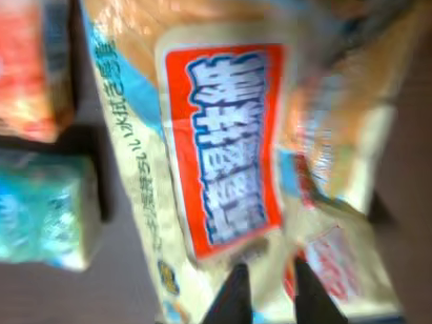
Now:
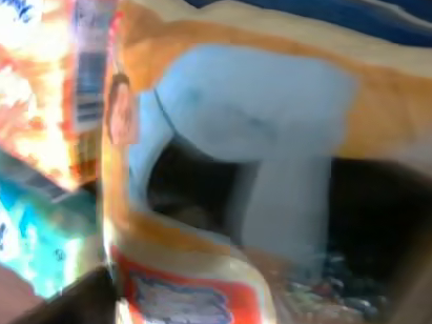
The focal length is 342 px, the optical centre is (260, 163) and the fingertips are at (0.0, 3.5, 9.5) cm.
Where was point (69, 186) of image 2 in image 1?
[46, 139]
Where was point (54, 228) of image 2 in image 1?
[40, 184]
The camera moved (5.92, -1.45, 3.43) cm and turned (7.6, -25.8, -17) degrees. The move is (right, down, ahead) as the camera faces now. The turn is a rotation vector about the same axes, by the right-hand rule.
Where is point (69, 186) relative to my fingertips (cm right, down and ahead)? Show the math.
Match in image 1: (46, 139)
Lens distortion: small
Corrected for the turn = (46, 139) rotated by (-7.6, 25.8, 17) degrees = (229, 153)
Shift in x = 229 − 69 = 160 px
Pixels from centre = 229 − 260 = -31 px
Depth = (focal length × move right − pixels from centre × move ahead) ÷ shift = (342 × 5.92 − (-31) × 3.43) ÷ 160 = (2024.64 − (-106.33)) ÷ 160 = 2130.97 ÷ 160 = 13.3 cm
Right of the camera = (x − centre x) × depth ÷ focal length = (69 − 260) × 13.3 ÷ 342 = -7.4 cm
Down from the camera = (y − centre y) × depth ÷ focal length = (186 − 163) × 13.3 ÷ 342 = 0.9 cm
From the fingertips = (right, down, depth) − fingertips = (-7.4, 0.9, 13.3) − (0.0, 3.5, 9.5) = (-7.4, -2.6, 3.8) cm
Would closing now pinch that exact spot? no
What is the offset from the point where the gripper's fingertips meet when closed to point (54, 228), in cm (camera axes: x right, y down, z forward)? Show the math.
Match in image 1: (40, 184)
Lens distortion: small
Corrected for the turn = (40, 184) rotated by (-7.6, 25.8, 17) degrees = (213, 188)
Shift in x = 213 − 54 = 159 px
Pixels from centre = 213 − 260 = -47 px
Depth = (focal length × move right − pixels from centre × move ahead) ÷ shift = (342 × 5.92 − (-47) × 3.43) ÷ 159 = (2024.64 − (-161.21)) ÷ 159 = 2185.85 ÷ 159 = 13.7 cm
Right of the camera = (x − centre x) × depth ÷ focal length = (54 − 260) × 13.7 ÷ 342 = -8.3 cm
Down from the camera = (y − centre y) × depth ÷ focal length = (228 − 163) × 13.7 ÷ 342 = 2.6 cm
From the fingertips = (right, down, depth) − fingertips = (-8.3, 2.6, 13.7) − (0.0, 3.5, 9.5) = (-8.3, -0.9, 4.2) cm
Would closing now pinch that exact spot? no
